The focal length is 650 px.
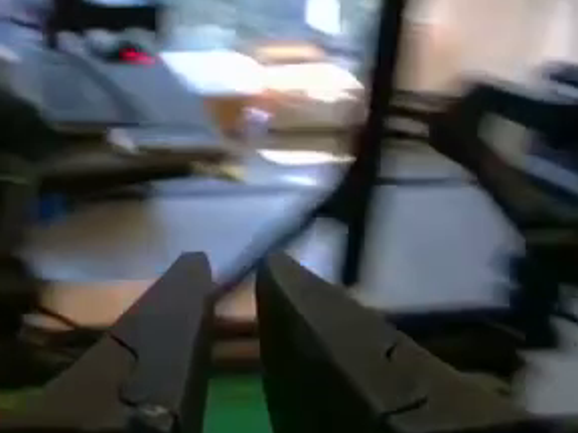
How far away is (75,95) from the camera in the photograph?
1.098 meters

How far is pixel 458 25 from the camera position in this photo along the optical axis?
8.678 ft

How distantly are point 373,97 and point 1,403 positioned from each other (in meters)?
0.470

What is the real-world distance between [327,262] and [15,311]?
314 mm

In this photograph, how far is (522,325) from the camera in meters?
0.837

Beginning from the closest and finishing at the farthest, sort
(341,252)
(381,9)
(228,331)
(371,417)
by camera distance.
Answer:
1. (371,417)
2. (381,9)
3. (341,252)
4. (228,331)

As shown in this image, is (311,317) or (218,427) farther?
(218,427)

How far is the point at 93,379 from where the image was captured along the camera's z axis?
63 millimetres

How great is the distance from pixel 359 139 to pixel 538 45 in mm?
2412

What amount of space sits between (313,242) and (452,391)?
2.013 ft

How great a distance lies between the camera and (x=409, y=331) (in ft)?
2.719

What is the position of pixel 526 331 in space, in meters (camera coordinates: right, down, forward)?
(0.273, 0.133, 0.835)

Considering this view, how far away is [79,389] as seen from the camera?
6.2cm

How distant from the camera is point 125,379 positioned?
0.064 m

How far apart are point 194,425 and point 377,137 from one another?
0.531m

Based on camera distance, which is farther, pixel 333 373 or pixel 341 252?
pixel 341 252

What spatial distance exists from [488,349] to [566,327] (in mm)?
93

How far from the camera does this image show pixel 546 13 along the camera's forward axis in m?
2.678

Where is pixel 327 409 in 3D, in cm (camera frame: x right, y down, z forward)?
(0.4, 2.3, 8.3)

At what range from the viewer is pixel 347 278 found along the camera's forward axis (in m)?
0.677

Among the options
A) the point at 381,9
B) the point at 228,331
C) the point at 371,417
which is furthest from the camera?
the point at 228,331

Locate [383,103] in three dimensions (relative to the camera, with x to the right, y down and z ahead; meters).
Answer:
(0.078, -0.097, 0.570)
